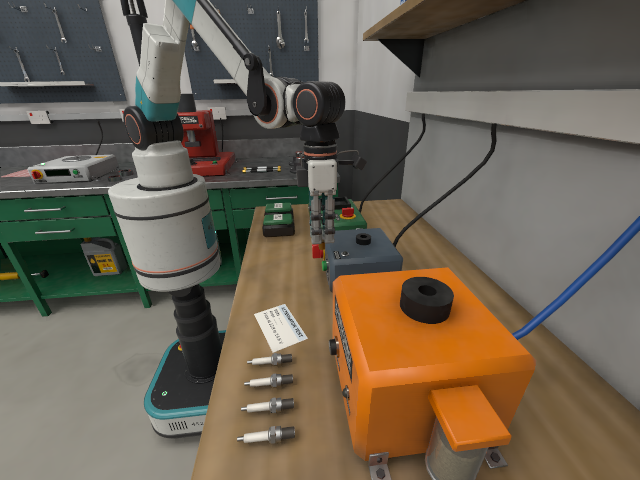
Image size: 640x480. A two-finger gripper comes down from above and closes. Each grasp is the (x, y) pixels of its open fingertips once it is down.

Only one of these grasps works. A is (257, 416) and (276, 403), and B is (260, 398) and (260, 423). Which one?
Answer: B

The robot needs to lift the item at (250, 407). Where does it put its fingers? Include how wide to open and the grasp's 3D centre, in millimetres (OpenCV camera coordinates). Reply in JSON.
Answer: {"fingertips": [[264, 424], [270, 396]], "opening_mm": 46, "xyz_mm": [-83, 269, 464]}

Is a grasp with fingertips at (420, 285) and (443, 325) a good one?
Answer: Yes

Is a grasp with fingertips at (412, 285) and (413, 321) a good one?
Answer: Yes

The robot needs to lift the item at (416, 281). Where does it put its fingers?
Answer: [[393, 296], [458, 311]]

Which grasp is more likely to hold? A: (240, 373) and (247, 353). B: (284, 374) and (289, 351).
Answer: B

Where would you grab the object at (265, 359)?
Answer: [[266, 354], [278, 374]]

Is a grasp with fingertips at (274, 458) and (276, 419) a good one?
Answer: Yes

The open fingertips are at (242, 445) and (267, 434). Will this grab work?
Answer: No

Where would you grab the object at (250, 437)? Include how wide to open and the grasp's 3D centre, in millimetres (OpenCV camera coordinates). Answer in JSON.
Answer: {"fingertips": [[264, 454], [267, 424]], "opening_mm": 42, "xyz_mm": [-79, 288, 425]}

